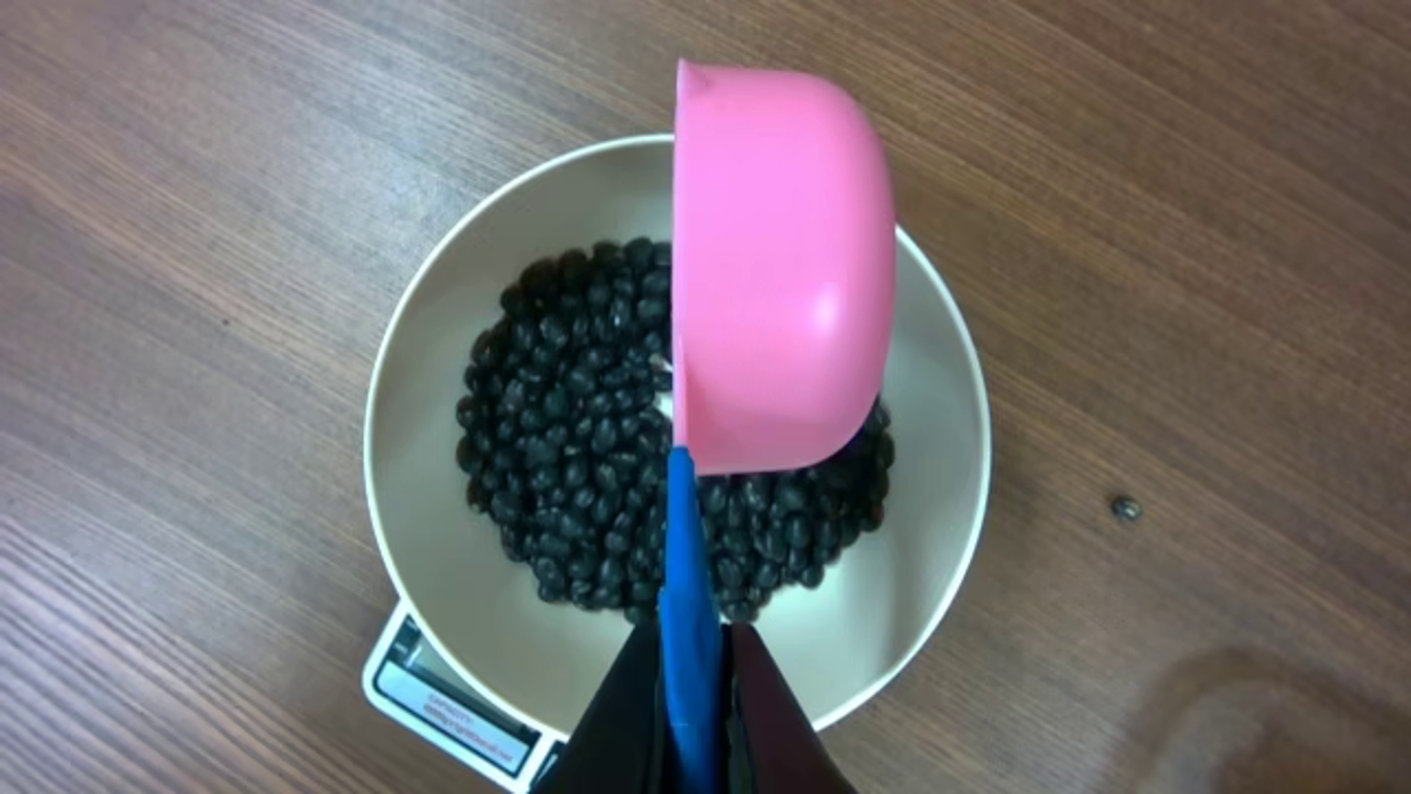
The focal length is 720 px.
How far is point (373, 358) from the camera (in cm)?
30.2
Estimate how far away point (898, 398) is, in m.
0.231
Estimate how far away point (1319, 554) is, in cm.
28.2
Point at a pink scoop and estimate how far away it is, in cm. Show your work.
Location: (781, 188)
Edge pixels: (783, 73), (783, 468)
Size in pixels = 468 - 73 = 395 px
True size: about 7.0 cm
Distance = focal length * true size / size in pixels = 720 * 7.0 / 395 = 12.8 cm
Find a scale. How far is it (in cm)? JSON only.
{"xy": [419, 693], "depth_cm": 27.5}
